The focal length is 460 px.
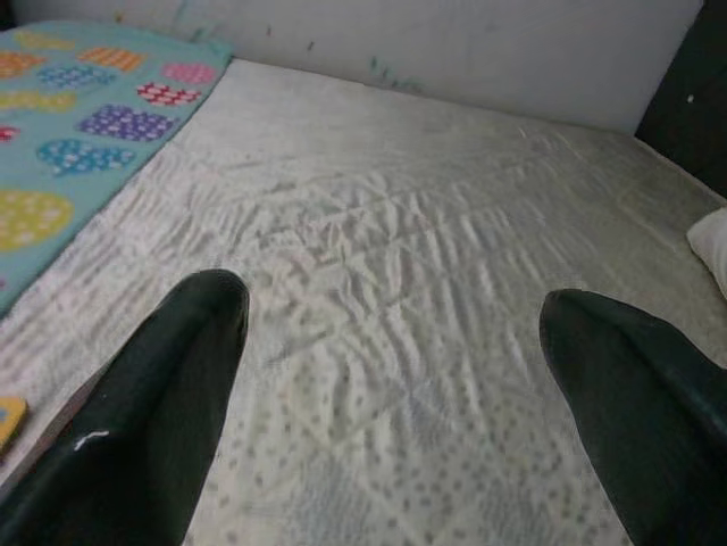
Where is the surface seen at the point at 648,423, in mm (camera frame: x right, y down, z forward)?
(41, 22, 68)

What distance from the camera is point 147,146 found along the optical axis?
704mm

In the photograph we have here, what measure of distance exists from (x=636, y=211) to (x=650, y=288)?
30.5 centimetres

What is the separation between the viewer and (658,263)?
29.09 inches

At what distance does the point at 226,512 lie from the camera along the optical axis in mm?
306

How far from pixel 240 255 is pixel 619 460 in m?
0.497

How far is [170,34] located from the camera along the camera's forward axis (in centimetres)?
120.1

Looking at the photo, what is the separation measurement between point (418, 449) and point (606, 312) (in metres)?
0.318

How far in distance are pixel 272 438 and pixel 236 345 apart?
28.7 cm

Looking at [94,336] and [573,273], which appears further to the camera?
[573,273]

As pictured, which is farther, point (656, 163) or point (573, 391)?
point (656, 163)

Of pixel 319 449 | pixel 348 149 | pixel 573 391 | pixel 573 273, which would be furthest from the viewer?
pixel 348 149

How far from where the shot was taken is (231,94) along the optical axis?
0.966m

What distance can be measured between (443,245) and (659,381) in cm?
57.9

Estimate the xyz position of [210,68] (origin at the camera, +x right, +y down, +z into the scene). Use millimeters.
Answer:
(-361, -475, 1051)

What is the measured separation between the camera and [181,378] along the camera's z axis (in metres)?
0.067

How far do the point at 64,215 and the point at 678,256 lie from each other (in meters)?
0.905

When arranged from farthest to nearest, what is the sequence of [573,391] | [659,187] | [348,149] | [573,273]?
[659,187] > [348,149] > [573,273] > [573,391]

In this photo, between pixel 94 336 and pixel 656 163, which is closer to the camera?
pixel 94 336

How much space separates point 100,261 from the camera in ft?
1.570

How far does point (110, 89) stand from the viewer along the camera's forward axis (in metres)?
0.847

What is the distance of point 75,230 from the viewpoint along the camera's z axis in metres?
0.507

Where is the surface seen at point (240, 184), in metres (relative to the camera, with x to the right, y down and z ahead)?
(-0.185, -0.132, 0.666)
